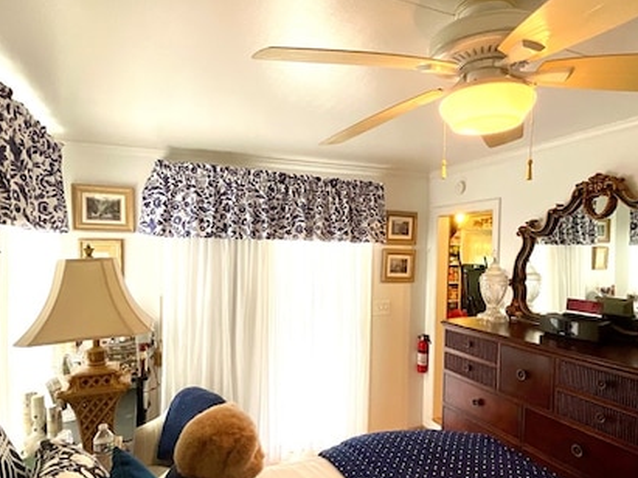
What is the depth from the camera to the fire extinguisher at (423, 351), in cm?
369.1
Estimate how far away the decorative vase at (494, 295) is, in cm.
282.2
